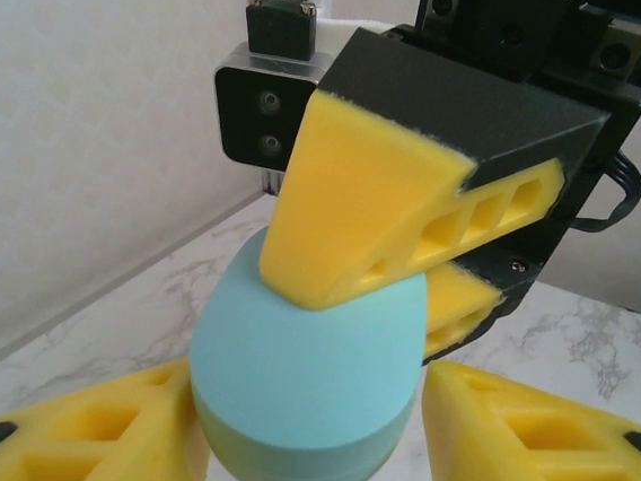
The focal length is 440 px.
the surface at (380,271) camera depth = 80 millimetres
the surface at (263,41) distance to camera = 150 millimetres
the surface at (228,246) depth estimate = 705 millimetres
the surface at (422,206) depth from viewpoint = 72 millimetres
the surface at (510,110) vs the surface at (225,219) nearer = the surface at (510,110)
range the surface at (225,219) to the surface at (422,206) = 747 millimetres
